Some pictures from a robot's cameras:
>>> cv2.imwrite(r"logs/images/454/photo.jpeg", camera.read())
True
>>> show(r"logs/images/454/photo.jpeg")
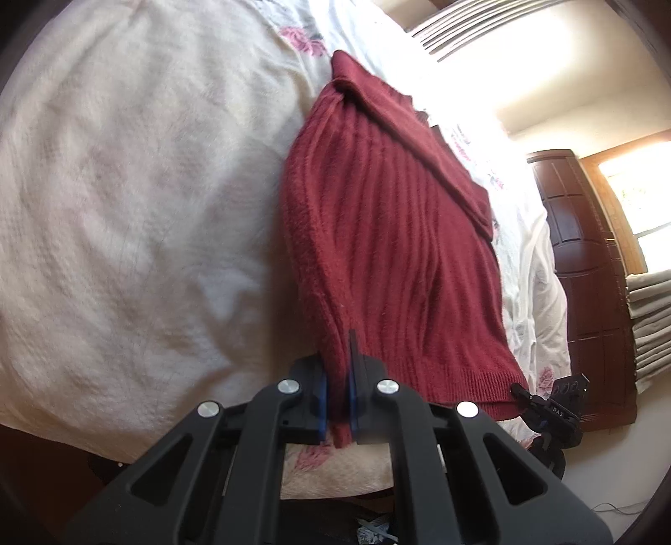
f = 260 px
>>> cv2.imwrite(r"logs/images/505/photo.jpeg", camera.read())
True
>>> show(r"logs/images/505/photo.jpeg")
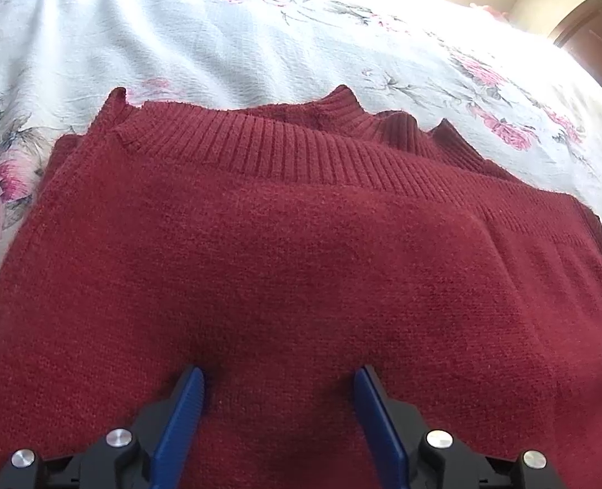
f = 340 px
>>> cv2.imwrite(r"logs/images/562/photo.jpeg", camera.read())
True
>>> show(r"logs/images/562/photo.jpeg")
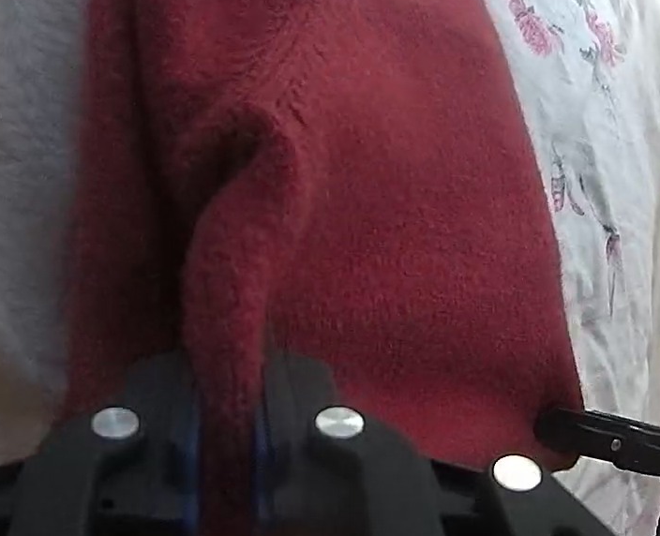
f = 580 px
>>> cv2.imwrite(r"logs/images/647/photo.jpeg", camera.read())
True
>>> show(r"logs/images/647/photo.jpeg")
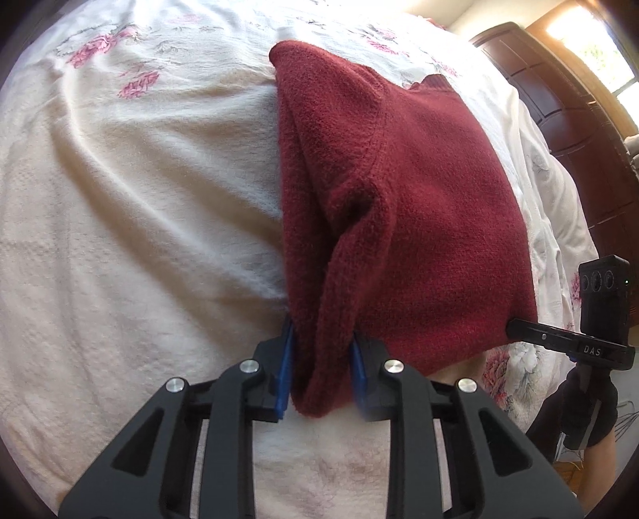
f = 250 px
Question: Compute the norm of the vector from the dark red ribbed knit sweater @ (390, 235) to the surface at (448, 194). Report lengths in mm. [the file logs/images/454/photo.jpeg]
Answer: 216 mm.

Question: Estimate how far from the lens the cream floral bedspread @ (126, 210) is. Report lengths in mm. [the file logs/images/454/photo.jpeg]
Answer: 107 mm.

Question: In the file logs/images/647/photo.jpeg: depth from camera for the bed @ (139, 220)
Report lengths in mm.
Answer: 104 mm.

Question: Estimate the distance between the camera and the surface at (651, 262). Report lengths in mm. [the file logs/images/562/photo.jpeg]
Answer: 724 mm.

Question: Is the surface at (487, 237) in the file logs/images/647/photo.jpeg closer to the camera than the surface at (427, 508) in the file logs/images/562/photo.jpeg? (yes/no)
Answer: No.

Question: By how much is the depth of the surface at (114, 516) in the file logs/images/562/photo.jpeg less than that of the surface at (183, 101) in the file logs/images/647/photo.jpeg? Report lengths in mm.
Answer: 70 mm.

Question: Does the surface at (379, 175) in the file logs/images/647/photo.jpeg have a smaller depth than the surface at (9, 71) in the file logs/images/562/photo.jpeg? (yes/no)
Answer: Yes.

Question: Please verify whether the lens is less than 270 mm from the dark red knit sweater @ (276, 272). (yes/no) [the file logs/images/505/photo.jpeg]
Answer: Yes.

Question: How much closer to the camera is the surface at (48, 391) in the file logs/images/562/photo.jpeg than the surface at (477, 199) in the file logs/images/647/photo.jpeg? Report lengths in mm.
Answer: 31 mm.

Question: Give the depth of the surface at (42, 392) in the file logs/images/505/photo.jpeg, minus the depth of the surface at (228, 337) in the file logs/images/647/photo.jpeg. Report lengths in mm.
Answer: -35 mm.

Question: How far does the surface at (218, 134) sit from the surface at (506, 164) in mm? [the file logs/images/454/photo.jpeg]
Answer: 1323 mm.

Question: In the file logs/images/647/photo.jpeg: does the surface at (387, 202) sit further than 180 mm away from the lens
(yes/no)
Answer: No.

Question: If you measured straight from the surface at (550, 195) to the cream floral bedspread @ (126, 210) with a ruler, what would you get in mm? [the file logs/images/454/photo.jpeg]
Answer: 1848 mm.

